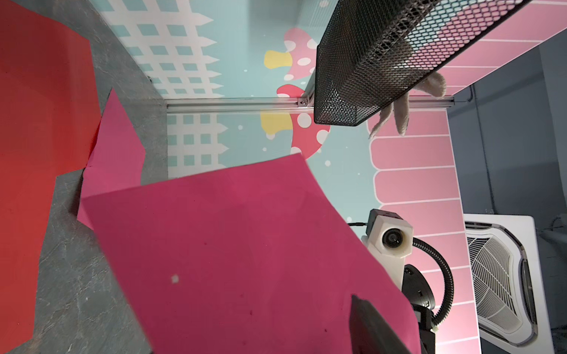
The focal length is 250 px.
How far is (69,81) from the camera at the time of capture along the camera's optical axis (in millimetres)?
272

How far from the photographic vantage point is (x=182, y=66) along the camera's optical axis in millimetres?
564

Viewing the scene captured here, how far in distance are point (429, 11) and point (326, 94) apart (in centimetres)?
19.9

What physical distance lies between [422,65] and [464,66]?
558mm

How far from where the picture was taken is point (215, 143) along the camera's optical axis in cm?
75.8

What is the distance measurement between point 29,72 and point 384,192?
84.0cm

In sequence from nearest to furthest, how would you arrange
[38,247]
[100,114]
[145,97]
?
1. [38,247]
2. [100,114]
3. [145,97]

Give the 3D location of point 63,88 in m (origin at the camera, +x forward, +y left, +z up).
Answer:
(0.263, 0.240, 0.091)

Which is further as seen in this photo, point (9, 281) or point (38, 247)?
point (38, 247)

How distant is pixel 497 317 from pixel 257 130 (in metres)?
2.256

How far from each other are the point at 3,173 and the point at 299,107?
69.5cm

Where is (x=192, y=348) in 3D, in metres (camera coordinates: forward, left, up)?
(0.076, 0.028, -0.050)

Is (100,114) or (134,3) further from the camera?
(134,3)

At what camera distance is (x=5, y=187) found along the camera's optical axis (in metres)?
0.191

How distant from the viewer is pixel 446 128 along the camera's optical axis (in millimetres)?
893

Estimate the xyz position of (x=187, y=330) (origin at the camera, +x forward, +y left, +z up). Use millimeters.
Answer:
(75, 29, -44)

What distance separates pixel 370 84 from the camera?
32.5 centimetres

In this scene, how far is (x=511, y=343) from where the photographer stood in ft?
5.827

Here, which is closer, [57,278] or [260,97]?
[57,278]

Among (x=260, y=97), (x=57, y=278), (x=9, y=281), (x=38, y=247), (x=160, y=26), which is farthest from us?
(x=260, y=97)

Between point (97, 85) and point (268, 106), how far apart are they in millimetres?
498

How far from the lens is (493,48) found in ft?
2.010

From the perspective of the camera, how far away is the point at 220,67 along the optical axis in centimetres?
58.5
